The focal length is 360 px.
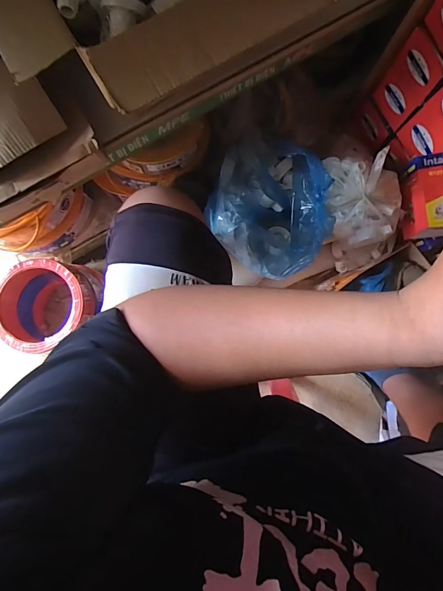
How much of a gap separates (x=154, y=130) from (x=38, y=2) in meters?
0.254

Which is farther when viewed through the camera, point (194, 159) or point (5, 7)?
point (194, 159)

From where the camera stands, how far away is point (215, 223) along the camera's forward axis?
77.4cm

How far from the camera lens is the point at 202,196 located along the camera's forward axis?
910 millimetres

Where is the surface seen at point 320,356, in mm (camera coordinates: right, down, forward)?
(66, 40, 238)

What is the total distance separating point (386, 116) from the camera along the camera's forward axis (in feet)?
2.917

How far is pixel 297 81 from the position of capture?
83.4cm

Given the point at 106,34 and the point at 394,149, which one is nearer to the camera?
the point at 106,34

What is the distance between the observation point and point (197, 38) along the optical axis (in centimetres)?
42.1

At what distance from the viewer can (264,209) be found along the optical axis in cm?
83.4

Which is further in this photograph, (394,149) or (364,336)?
(394,149)

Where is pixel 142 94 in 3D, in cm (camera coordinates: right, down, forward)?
(-9.6, -24.4, 41.9)

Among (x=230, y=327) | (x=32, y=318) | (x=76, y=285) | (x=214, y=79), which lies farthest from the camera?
(x=32, y=318)

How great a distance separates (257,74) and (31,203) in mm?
499

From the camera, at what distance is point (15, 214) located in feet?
2.071

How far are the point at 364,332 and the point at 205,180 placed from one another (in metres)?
0.749

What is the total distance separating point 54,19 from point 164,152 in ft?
0.964

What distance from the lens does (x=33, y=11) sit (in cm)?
46.4

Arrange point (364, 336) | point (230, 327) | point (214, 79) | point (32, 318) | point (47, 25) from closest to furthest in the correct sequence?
point (364, 336), point (230, 327), point (47, 25), point (214, 79), point (32, 318)

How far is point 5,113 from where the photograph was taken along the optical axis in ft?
1.668

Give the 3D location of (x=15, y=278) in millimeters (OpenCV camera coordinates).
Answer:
(-445, -37, 768)

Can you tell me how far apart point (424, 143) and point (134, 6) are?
713mm

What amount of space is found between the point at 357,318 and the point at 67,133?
0.560 m
